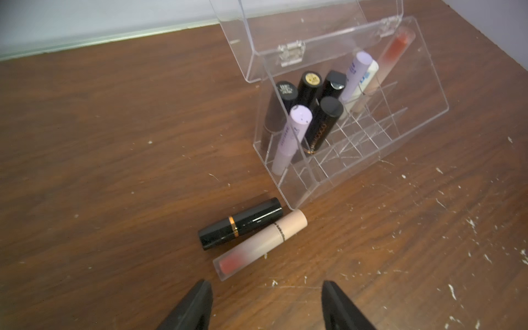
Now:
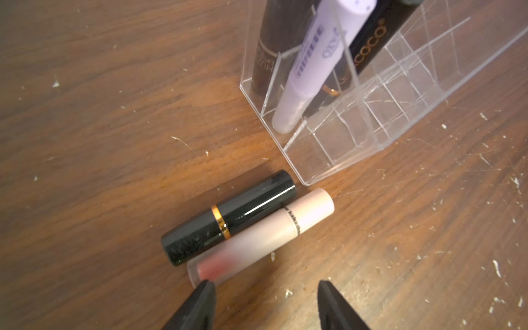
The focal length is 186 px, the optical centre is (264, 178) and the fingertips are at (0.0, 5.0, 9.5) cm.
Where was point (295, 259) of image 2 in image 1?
[281, 259]
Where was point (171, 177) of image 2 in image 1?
[206, 198]
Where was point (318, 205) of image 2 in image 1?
[296, 221]
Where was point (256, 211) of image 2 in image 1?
[255, 222]
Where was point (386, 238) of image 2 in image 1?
[352, 254]
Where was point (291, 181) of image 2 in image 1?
[279, 205]
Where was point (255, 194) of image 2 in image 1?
[255, 211]
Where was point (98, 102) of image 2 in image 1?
[170, 152]
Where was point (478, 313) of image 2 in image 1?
[433, 327]
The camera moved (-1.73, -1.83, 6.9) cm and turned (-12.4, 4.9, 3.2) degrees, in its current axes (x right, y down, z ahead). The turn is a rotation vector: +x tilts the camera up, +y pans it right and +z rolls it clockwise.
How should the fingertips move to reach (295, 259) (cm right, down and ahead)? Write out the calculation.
Match in image 1: (281, 259)
Lens distortion: small
With the camera's turn undone = (281, 259) rotated by (12.4, -4.9, -3.2) degrees = (268, 214)
Disparity in y = 214 - 259 = -45 px
Pixels from centre = 214 - 178 = 36 px
Depth = (focal length × move down - pixels from centre × move ahead) / disparity = (186 × (-1.83) - 36 × 6.9) / (-45) = (-340.38 - 248.4) / (-45) = -588.78 / (-45) = 13.1 cm
Right of the camera ≈ 2.2 cm
Down from the camera ≈ 5.3 cm
From the fingertips = (right, down, depth) - fingertips = (2.2, 5.3, 13.1) - (0.0, 5.0, 9.5) = (2.2, 0.3, 3.6) cm
Would the fingertips close on that exact spot? no
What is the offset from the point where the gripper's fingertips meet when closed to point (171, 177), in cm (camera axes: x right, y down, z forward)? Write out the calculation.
Match in image 1: (206, 198)
Lens distortion: small
With the camera's turn undone = (206, 198) rotated by (12.4, -4.9, -3.2) degrees = (188, 161)
Disparity in x = 188 - 171 = 17 px
Pixels from centre = 188 - 264 = -76 px
Depth = (focal length × move right - pixels from centre × move ahead) / disparity = (186 × (-1.73) - (-76) × 6.9) / 17 = (-321.78 - (-524.4)) / 17 = 202.62 / 17 = 11.9 cm
Right of the camera = (x - centre x) × depth / focal length = (171 - 264) × 11.9 / 186 = -6.0 cm
Down from the camera = (y - centre y) × depth / focal length = (177 - 178) × 11.9 / 186 = -0.1 cm
From the fingertips = (right, down, depth) - fingertips = (-6.0, -0.1, 11.9) - (0.0, 5.0, 9.5) = (-6.0, -5.1, 2.4) cm
Would the fingertips close on that exact spot? no
